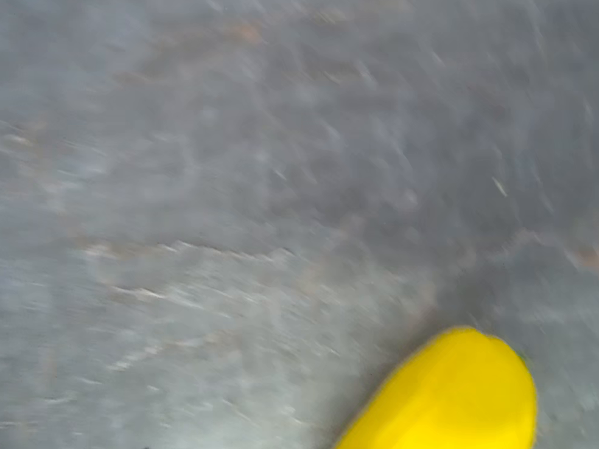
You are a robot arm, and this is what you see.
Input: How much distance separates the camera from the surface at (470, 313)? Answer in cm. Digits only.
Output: 17.5
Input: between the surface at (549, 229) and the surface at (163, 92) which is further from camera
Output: surface at (163, 92)
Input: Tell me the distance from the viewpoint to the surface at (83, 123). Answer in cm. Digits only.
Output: 21.1
